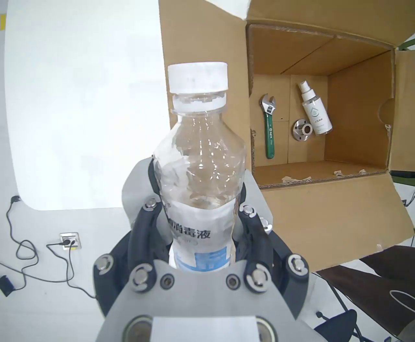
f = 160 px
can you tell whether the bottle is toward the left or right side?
right
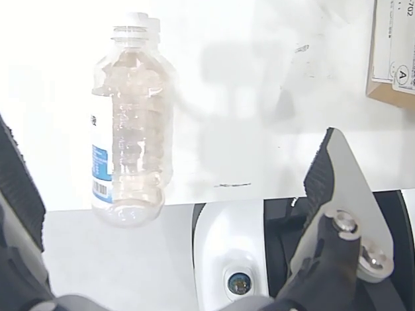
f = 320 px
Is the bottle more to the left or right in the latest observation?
left
